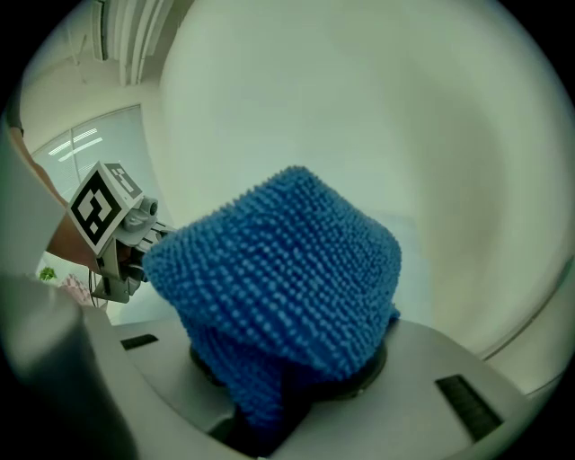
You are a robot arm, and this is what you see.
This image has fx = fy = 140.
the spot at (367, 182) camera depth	0.322 meters.
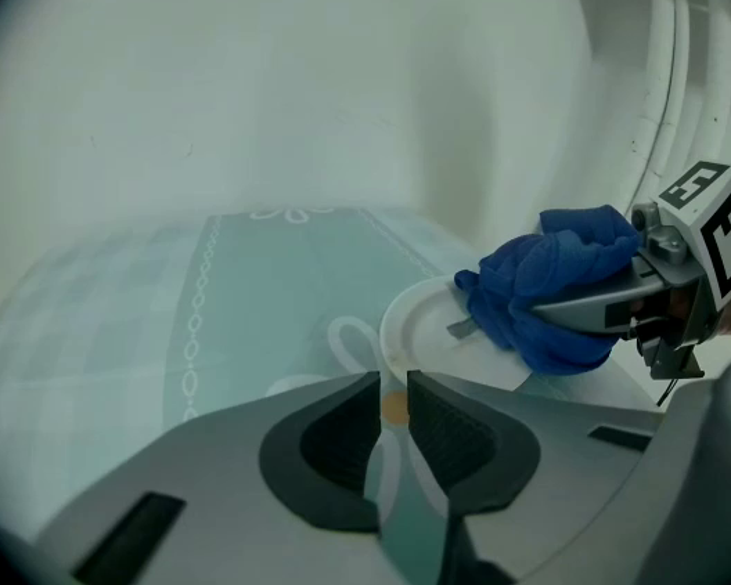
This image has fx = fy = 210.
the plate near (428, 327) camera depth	0.179 meters.
